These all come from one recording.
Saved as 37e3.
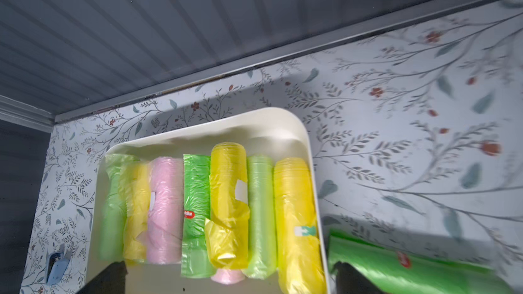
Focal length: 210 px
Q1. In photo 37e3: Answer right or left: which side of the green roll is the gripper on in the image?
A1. left

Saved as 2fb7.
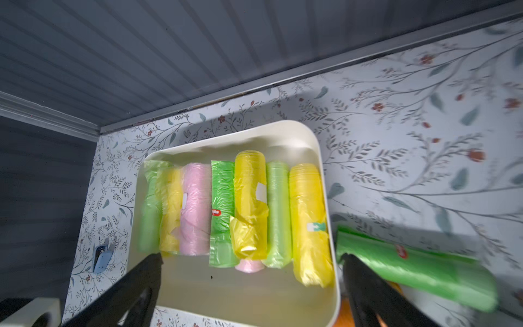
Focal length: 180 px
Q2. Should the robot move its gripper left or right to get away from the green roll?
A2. left

